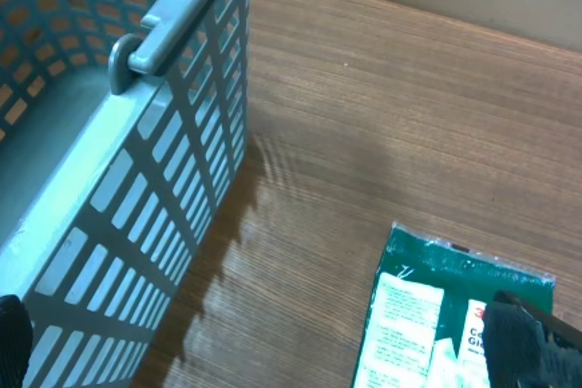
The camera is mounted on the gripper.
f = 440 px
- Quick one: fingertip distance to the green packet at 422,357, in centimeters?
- 29.1 centimeters, roughly.
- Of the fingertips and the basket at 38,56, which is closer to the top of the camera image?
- The basket at 38,56 is closer to the top edge than the fingertips.
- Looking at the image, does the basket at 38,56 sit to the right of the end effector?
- no
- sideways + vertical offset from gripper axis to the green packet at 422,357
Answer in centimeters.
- Move the gripper 12.6 centimeters to the right and 20.6 centimeters down.
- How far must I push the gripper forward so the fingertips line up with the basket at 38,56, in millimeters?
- Around 375 millimeters to go.
